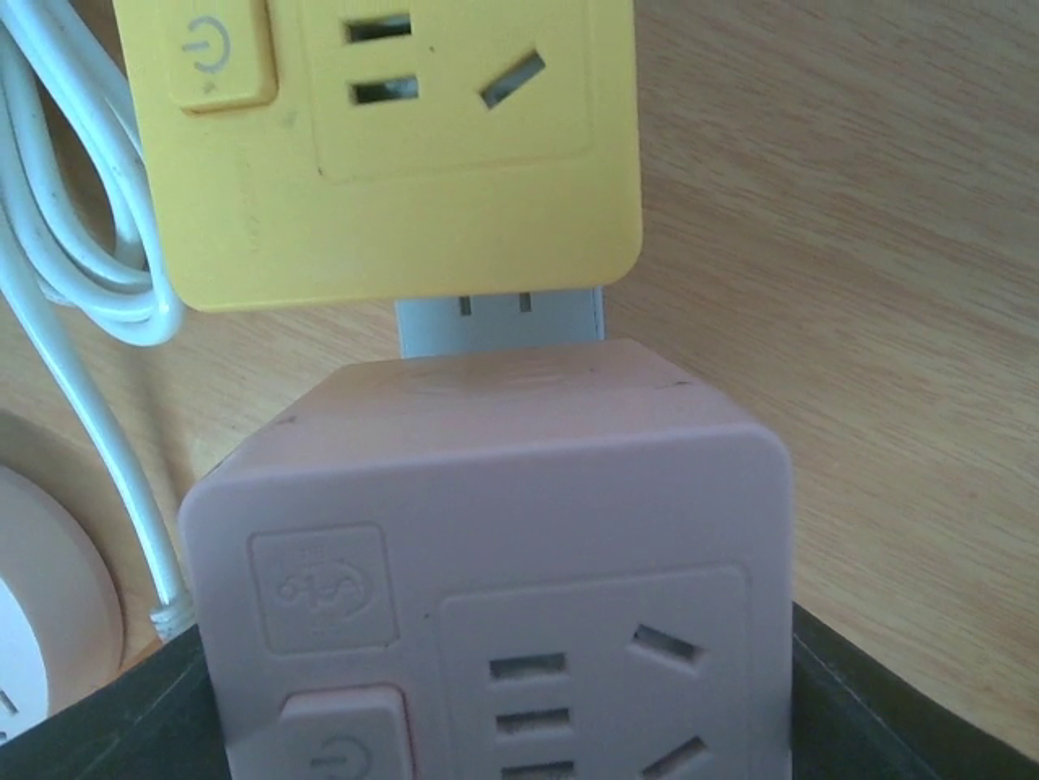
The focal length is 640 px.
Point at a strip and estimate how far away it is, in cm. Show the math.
Location: (504, 316)
Opposite edges: (398, 329), (605, 315)
Size in pixels = √((605 - 398)² + (329 - 315)²) = 207 px
Physical size ≈ 4.4 cm
Distance from the camera = focal length · physical size / size in pixels = 640 · 4.4 / 207 = 13.6 cm
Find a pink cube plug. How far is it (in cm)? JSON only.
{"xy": [487, 553], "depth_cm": 6.0}
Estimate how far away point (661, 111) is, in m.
0.144
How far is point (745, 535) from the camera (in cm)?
6.0
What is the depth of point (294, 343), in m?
0.171
